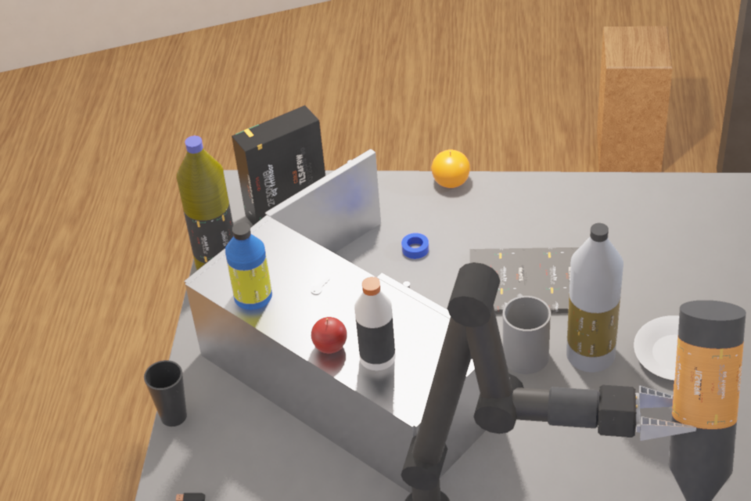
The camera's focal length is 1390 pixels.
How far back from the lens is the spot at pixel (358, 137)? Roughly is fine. 429 cm.
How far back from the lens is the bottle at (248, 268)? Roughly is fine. 231 cm.
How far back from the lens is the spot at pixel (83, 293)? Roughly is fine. 388 cm.
